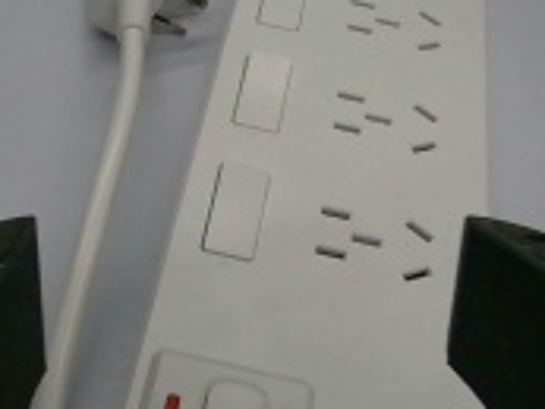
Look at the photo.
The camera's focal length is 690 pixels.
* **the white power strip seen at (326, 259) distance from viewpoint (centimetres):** 18.2
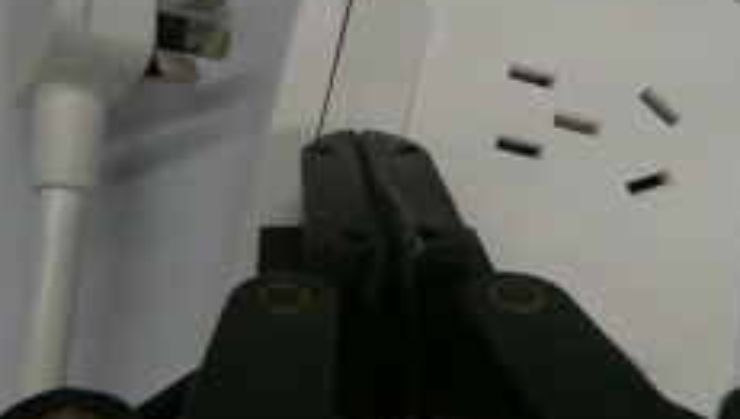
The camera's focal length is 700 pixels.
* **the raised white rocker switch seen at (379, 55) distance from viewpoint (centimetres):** 11.6
